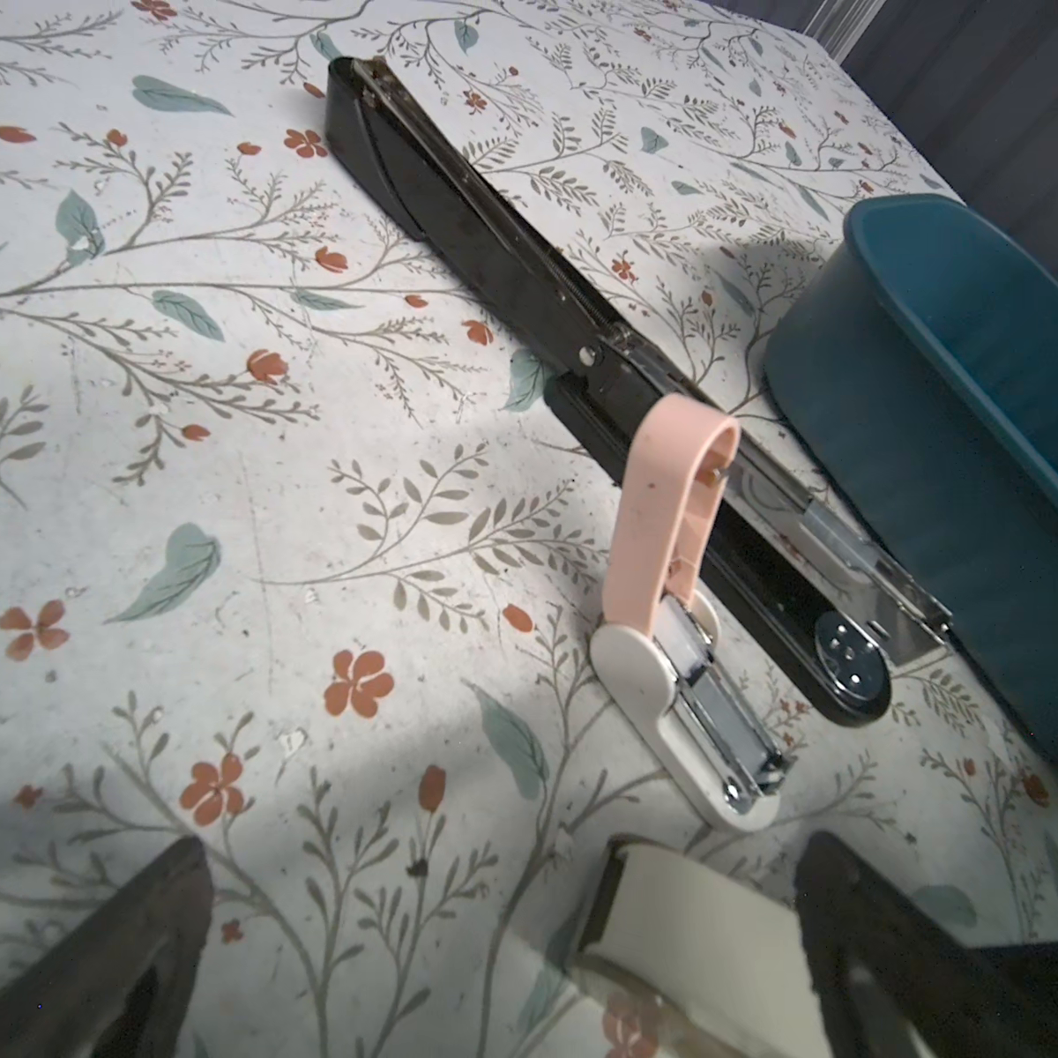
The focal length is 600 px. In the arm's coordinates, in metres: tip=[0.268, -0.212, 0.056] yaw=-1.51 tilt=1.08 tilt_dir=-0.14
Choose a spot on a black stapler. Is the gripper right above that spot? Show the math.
Black stapler: pixel (481, 231)
Going straight down, the gripper lands at: (424, 894)
Gap right in the image ≈ 0.000 m
Gap up in the image ≈ 0.185 m
Image right, in the arm's axes = (cos(yaw), sin(yaw)) = (cos(-1.51), sin(-1.51)) = (0.061, -0.998)
Image up, in the arm's axes = (-sin(yaw), cos(yaw)) = (0.998, 0.061)
Move = gap right · image right + gap up · image up = 0.000 · (0.061, -0.998) + 0.185 · (0.998, 0.061) = (0.185, 0.011) m
New position = tip + move = (0.268, -0.212) + (0.185, 0.011) = (0.453, -0.201) m
Distance to move = √(0.185² + 0.011²) = 0.185 m
Lined up (within 0.02 m)? 0.185 ≥ 0.02, so no
